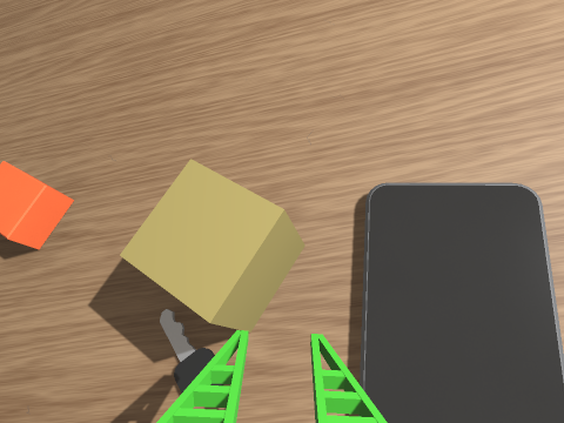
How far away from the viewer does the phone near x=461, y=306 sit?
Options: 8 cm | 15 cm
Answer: 15 cm
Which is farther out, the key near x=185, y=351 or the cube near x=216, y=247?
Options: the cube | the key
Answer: the key
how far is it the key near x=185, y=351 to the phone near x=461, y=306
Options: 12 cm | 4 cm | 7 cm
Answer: 12 cm
